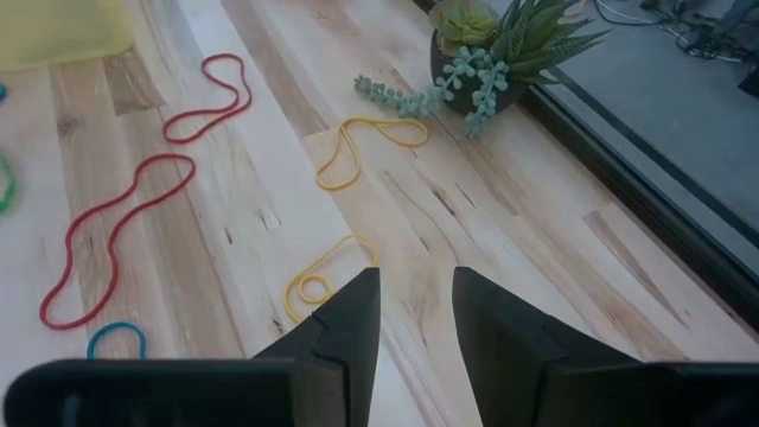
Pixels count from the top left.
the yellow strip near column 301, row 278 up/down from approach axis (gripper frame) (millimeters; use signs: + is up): -76
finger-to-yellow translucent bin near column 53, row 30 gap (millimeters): 411
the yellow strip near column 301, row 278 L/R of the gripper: left
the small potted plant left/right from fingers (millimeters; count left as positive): -78
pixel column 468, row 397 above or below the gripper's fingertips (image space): below
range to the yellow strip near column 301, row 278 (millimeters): 263
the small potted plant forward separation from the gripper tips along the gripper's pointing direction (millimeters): 242
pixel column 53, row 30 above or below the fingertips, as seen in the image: above
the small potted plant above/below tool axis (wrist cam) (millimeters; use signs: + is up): 70
